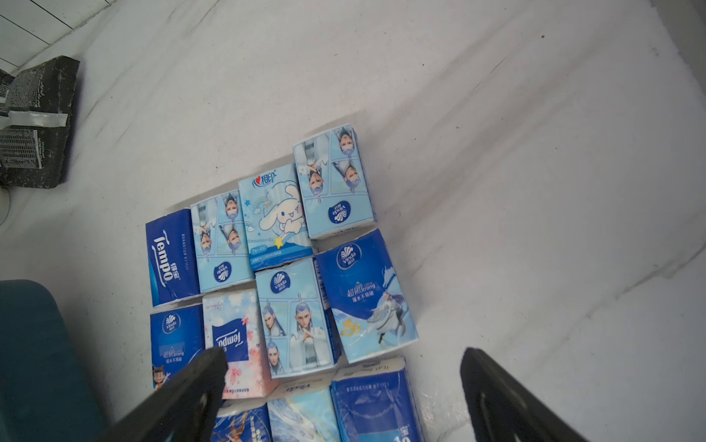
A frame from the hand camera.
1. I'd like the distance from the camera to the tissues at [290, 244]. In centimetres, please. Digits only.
19.1
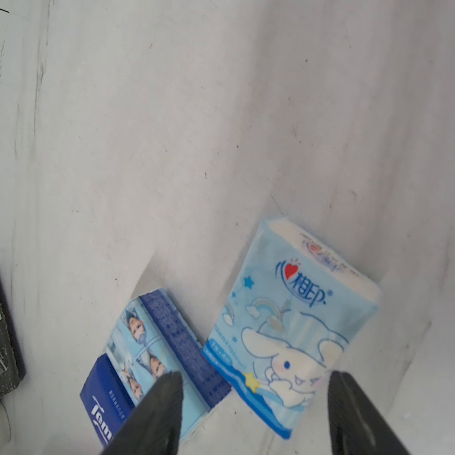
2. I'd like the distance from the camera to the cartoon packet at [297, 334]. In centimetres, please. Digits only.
11.8
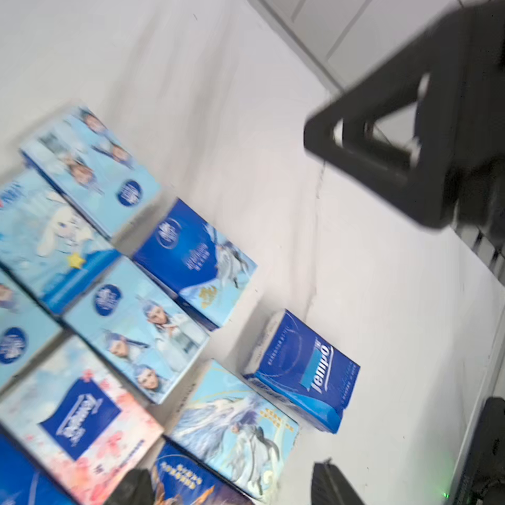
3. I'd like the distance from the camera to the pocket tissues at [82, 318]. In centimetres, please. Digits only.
19.1
